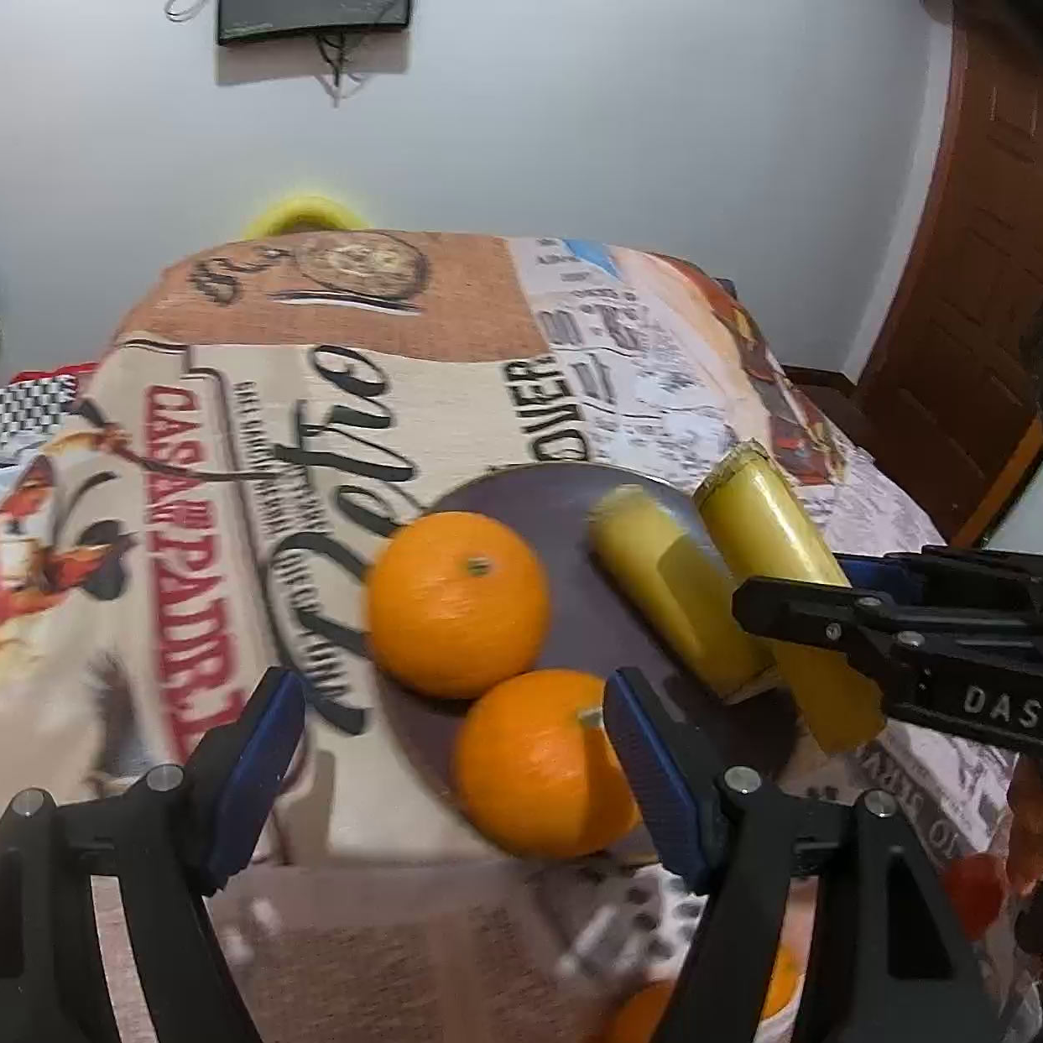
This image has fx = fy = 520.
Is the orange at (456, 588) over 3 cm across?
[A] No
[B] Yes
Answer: [B] Yes
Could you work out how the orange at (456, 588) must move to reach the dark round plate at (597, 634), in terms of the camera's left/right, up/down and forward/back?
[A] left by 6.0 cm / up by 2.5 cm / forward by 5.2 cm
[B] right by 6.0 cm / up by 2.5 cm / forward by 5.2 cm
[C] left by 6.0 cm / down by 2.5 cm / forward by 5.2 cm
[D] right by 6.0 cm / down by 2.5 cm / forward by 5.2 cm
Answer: [D] right by 6.0 cm / down by 2.5 cm / forward by 5.2 cm
